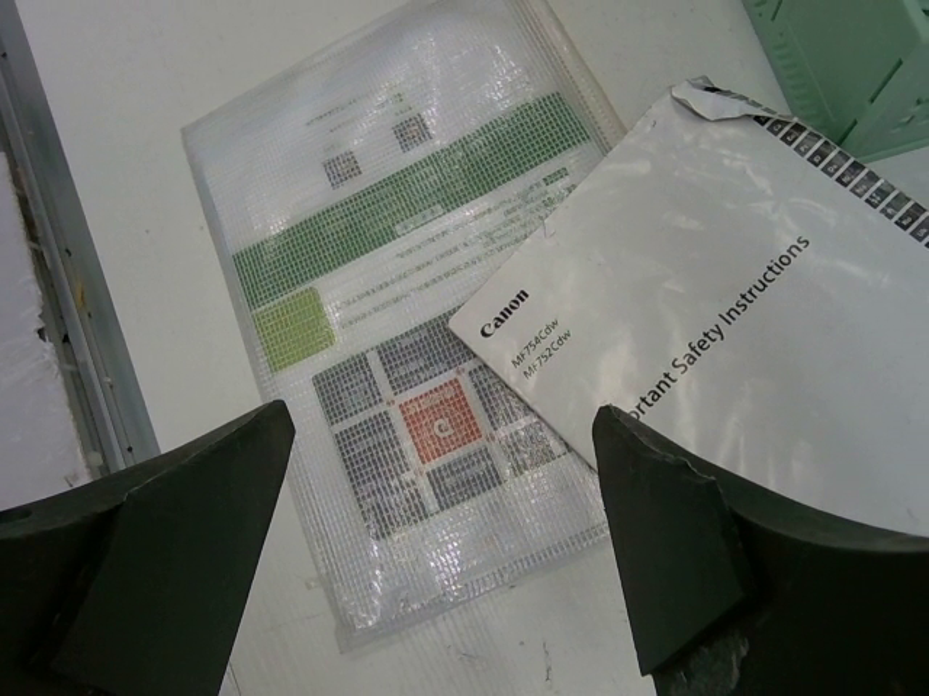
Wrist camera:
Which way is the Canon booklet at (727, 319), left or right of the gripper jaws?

Right.

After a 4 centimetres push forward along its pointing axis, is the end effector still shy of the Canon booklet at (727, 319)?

Yes.

